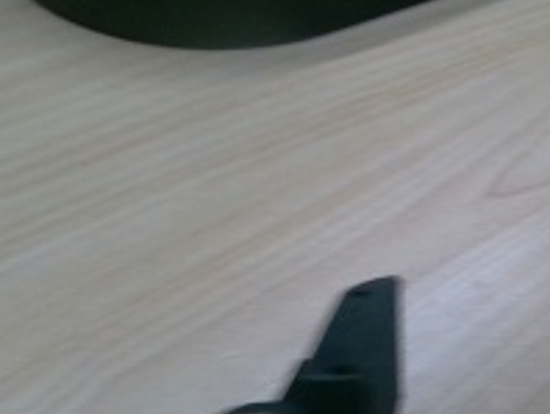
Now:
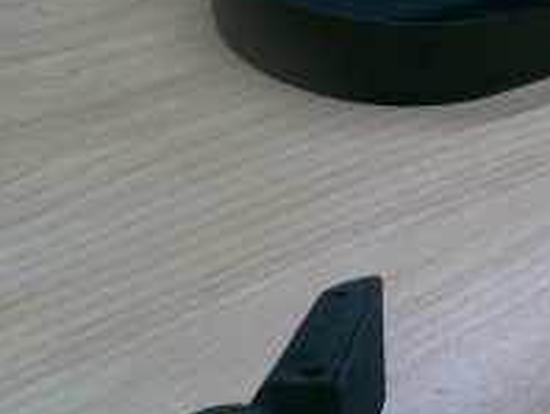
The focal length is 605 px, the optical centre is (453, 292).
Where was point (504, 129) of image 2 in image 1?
[335, 70]
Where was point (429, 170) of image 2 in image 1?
[245, 118]
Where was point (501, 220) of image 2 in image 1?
[321, 168]
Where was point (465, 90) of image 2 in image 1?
[291, 29]
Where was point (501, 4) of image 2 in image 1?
out of view
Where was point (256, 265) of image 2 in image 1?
[31, 231]
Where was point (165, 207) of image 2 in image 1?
out of view
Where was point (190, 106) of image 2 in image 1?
out of view
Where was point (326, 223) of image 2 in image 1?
[119, 181]
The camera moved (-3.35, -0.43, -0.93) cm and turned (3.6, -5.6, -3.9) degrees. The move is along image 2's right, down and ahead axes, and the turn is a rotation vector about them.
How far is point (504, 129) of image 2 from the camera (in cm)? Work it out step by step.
Match in image 1: (335, 70)
Lens distortion: small
Corrected for the turn = (335, 70) rotated by (-3.6, 5.6, 3.9) degrees = (411, 109)
Parallax in x = 411 - 504 = -93 px
Pixels from centre = 411 - 453 = -42 px
Depth = (focal length × move right - pixels from centre × move ahead) / parallax = (605 × (-3.35) - (-42) × (-0.93)) / (-93) = (-2026.75 - 39.06) / (-93) = -2065.81 / (-93) = 22.2 cm
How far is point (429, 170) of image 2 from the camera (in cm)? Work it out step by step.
Match in image 1: (245, 118)
Lens distortion: small
Corrected for the turn = (245, 118) rotated by (-3.6, 5.6, 3.9) degrees = (322, 151)
Parallax in x = 322 - 429 = -107 px
Pixels from centre = 322 - 453 = -131 px
Depth = (focal length × move right - pixels from centre × move ahead) / parallax = (605 × (-3.35) - (-131) × (-0.93)) / (-107) = (-2026.75 - 121.83) / (-107) = -2148.58 / (-107) = 20.1 cm
